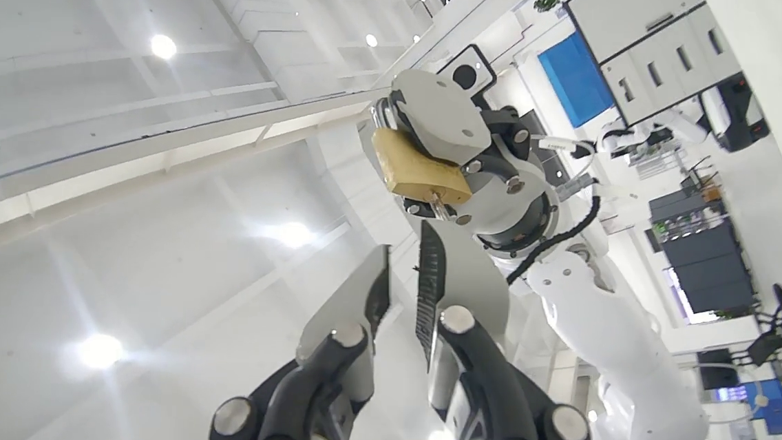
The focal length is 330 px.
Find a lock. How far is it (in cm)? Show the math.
Location: (416, 168)
Endpoints: (402, 197), (426, 157)
Apparent size = √((426 - 402)² + (197 - 157)²) = 47 px
True size ≈ 2.2 cm
Distance = focal length · true size / apparent size = 330 · 2.2 / 47 = 15.4 cm
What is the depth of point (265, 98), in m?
3.934
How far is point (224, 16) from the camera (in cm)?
387.5
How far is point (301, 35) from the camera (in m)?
4.083
